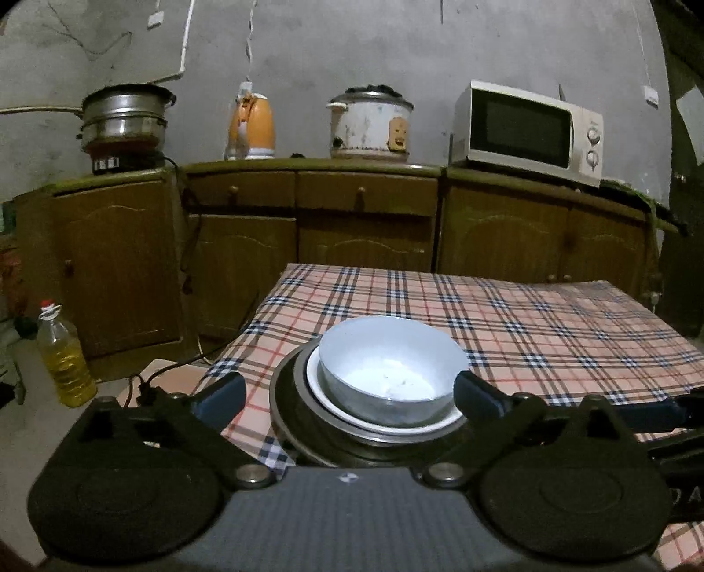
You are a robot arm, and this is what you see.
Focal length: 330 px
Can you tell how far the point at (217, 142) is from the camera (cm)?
125.3 cm
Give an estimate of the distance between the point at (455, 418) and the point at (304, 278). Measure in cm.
44.8 cm
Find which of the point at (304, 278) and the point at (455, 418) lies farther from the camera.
The point at (304, 278)
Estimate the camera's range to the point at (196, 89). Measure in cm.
116.2 cm
